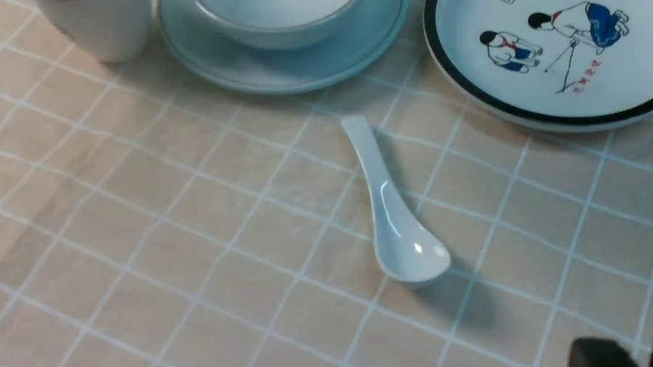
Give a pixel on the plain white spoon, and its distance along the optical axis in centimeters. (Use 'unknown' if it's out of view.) (x=392, y=220), 41.0 centimetres
